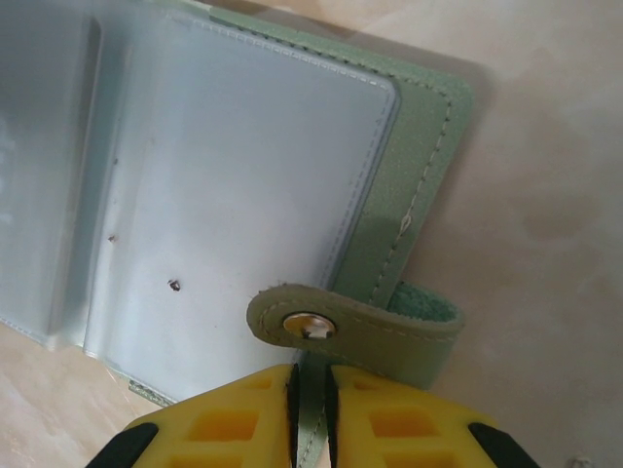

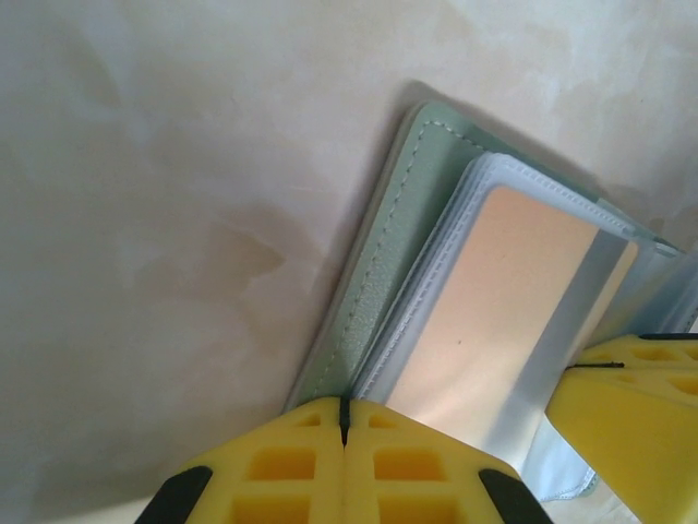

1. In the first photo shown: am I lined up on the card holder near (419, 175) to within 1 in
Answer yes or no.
no
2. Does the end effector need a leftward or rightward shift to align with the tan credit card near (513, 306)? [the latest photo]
right
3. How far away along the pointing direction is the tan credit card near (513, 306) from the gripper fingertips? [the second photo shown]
about 0.5 in
